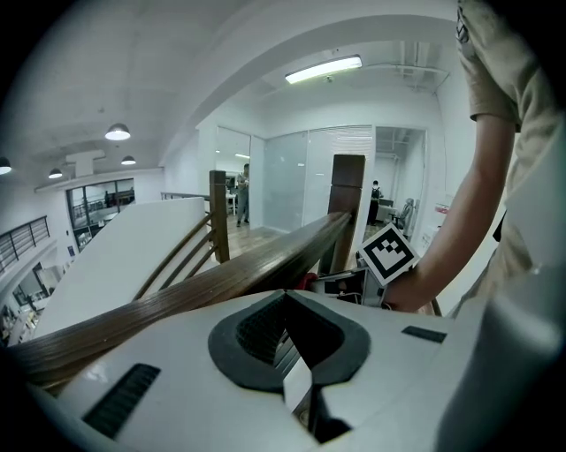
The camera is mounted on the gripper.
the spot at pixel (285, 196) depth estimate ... 3.21 m
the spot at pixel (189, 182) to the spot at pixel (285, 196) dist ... 2.21 m
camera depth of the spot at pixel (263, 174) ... 3.44 m
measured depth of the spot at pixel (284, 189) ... 3.19 m
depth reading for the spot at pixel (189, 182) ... 2.47 m
